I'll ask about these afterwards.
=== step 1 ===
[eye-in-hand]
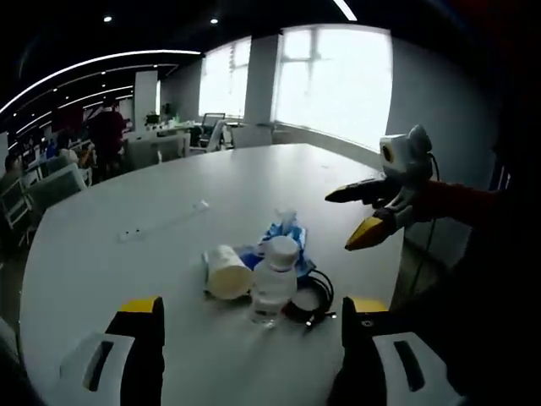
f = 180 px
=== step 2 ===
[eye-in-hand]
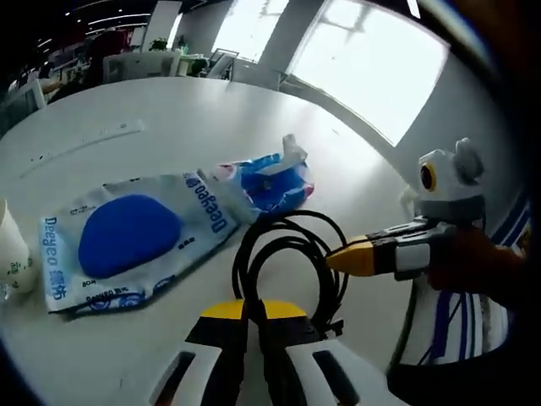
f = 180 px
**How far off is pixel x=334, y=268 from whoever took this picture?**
Somewhere near 13.6 centimeters.

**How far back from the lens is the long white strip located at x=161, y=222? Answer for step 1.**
The depth is 49.4 centimeters.

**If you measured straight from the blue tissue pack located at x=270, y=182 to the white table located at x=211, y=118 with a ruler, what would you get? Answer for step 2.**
It's about 22.3 centimeters.

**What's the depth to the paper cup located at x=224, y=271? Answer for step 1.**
It's 27.6 centimeters away.

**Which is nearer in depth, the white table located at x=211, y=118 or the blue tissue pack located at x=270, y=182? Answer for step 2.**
Should be the blue tissue pack.

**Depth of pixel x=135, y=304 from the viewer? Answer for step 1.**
I'd estimate 7.2 centimeters.

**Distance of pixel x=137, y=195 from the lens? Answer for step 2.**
That's 16.5 centimeters.

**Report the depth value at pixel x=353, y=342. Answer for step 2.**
Its depth is about 14.6 centimeters.

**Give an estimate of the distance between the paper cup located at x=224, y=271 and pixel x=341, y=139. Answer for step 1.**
Best guess: 244.6 centimeters.

